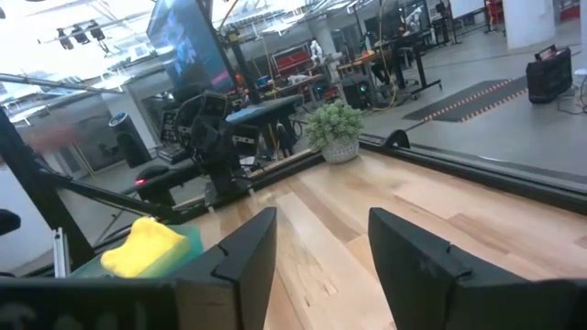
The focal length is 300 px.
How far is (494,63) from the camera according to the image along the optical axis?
4245 mm

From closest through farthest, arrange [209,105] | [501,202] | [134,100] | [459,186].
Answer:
1. [501,202]
2. [459,186]
3. [209,105]
4. [134,100]

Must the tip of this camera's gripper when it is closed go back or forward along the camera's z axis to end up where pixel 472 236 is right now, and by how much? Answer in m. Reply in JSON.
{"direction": "forward", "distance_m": 0.243}

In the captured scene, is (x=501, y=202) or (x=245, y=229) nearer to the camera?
(x=245, y=229)

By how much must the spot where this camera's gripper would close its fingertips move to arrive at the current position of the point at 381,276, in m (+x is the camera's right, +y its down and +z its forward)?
(0.017, 0.017, -0.015)

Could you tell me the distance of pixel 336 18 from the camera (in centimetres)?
416.1

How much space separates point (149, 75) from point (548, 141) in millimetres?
4222

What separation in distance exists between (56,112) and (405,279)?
4607 mm

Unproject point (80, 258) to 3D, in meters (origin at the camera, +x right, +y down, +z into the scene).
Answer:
(-0.484, 0.210, 0.668)

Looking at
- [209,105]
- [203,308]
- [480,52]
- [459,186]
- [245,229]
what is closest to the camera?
[203,308]

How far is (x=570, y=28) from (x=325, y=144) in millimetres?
5158

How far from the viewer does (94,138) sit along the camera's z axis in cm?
374.2

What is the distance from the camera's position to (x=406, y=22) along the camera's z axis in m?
4.043

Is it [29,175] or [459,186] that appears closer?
[459,186]

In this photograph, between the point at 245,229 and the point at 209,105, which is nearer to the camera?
the point at 245,229

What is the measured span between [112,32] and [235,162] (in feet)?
13.201

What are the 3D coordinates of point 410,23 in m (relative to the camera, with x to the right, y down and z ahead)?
(1.606, -1.966, 4.061)

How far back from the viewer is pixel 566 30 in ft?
13.013

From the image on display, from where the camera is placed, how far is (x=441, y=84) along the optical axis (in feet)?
13.826

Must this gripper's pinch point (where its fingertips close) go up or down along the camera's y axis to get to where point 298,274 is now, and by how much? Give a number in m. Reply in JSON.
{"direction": "down", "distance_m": 0.126}

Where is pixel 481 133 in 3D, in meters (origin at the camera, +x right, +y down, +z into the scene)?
(1.666, -0.292, 2.611)

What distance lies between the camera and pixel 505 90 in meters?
3.321

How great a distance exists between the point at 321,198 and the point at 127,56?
419.6 cm

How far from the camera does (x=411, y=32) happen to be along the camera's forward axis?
4.090 meters

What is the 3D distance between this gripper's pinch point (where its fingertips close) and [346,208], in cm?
42.1

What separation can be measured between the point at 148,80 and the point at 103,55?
609 millimetres

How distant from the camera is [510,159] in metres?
2.066
